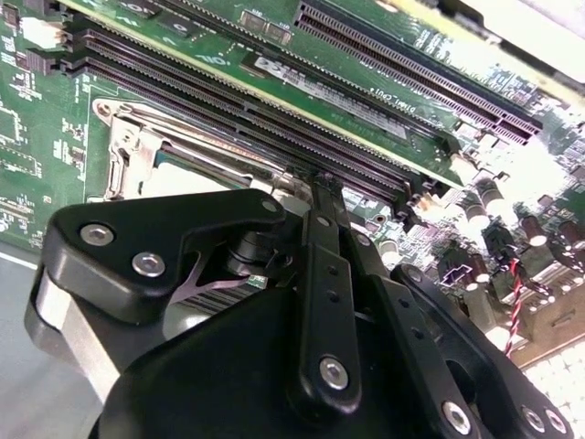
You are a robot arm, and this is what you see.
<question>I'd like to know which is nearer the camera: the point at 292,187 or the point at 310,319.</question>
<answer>The point at 310,319 is nearer the lens.</answer>
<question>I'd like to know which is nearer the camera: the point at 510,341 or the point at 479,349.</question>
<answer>The point at 479,349 is nearer the lens.</answer>
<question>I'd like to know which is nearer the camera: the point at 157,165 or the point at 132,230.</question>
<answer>The point at 132,230 is nearer the lens.</answer>
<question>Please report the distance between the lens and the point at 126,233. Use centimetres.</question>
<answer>7.7 cm from the camera.</answer>
